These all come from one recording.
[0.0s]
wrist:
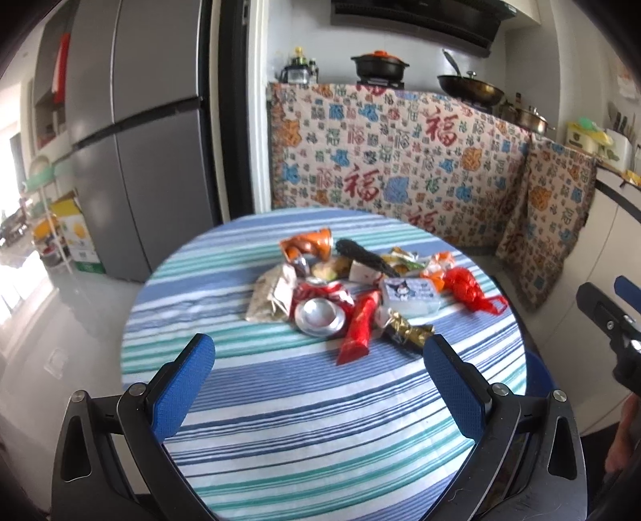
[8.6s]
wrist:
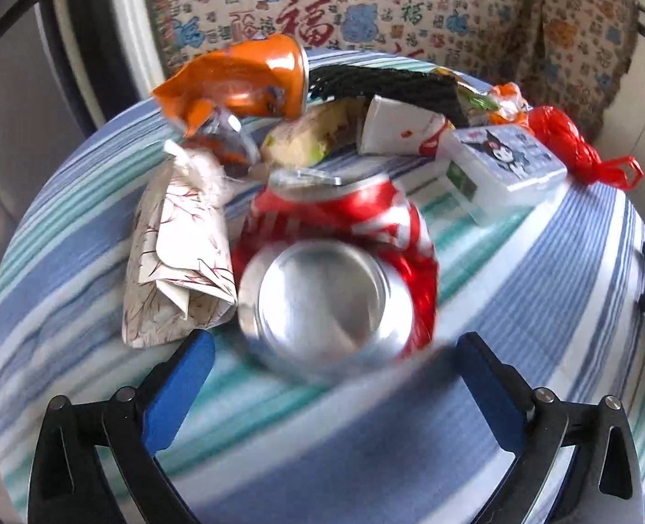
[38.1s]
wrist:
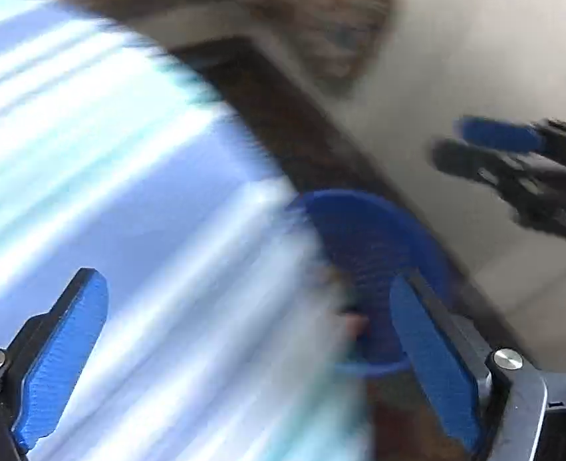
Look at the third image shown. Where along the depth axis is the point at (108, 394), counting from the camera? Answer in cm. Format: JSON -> {"value_cm": 14.8}
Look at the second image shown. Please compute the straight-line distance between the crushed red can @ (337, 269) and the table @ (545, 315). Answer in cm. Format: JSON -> {"value_cm": 11.1}
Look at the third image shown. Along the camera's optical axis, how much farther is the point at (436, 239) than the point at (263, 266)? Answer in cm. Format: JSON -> {"value_cm": 56.0}
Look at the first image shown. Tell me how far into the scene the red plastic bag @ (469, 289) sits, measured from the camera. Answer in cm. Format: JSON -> {"value_cm": 35.0}
